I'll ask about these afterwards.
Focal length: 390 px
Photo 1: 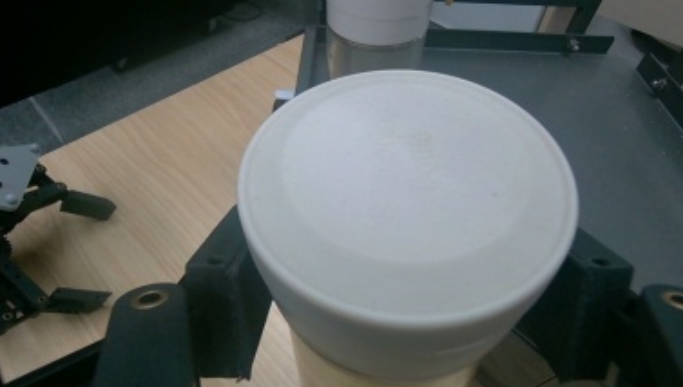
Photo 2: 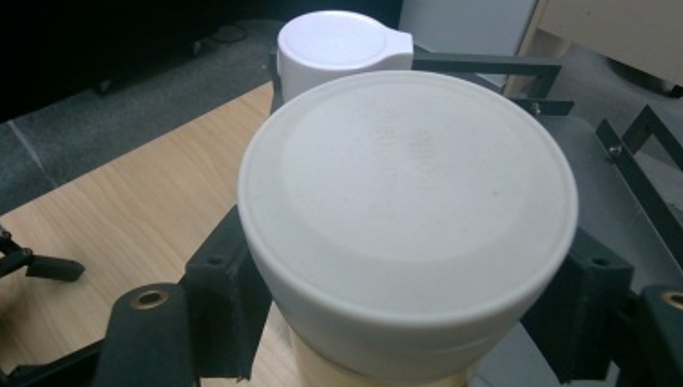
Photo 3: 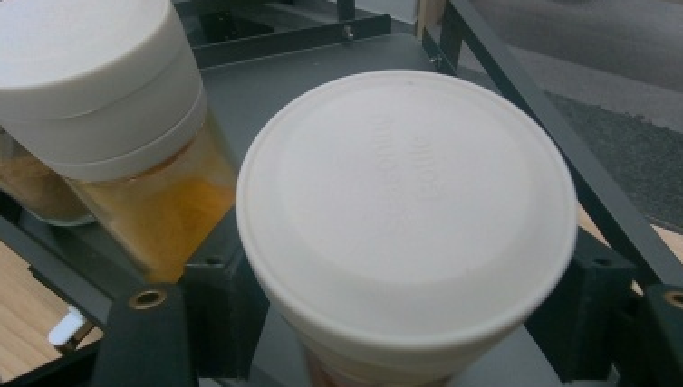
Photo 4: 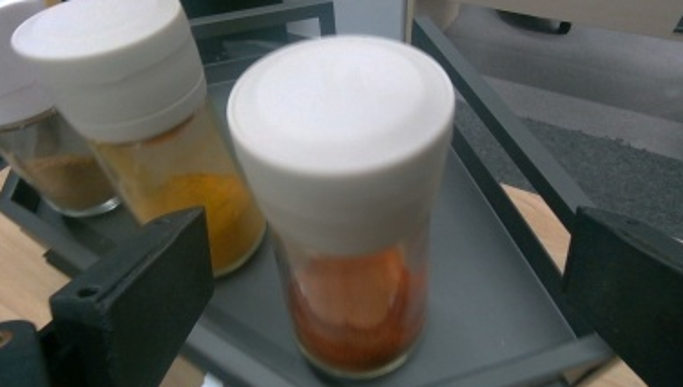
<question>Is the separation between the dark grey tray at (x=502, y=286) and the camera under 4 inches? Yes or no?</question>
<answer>no</answer>
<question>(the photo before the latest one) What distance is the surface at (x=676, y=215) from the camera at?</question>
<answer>38.9 inches</answer>
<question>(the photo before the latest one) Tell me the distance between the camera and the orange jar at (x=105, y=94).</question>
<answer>3.7 inches</answer>
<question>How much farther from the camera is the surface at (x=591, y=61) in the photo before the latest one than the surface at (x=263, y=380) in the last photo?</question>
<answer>48.0 inches</answer>
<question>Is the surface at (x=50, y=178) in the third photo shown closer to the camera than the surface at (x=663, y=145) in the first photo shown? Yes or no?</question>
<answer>yes</answer>
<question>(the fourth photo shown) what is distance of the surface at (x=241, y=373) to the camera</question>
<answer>6.4 inches</answer>
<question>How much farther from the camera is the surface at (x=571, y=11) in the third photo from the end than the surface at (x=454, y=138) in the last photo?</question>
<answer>41.4 inches</answer>
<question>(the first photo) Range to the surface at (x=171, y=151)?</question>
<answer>16.8 inches</answer>
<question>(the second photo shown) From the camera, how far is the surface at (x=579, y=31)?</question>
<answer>52.2 inches</answer>
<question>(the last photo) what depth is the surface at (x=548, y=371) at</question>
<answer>6.0 inches</answer>
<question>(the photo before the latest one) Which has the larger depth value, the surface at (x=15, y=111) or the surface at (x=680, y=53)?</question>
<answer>the surface at (x=680, y=53)</answer>
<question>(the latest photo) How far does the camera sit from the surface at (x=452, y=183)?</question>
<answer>9.7 inches</answer>
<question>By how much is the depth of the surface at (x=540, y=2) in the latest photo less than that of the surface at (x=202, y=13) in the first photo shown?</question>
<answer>12.5 inches</answer>
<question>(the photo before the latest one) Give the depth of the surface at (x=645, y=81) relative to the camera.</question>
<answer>50.9 inches</answer>
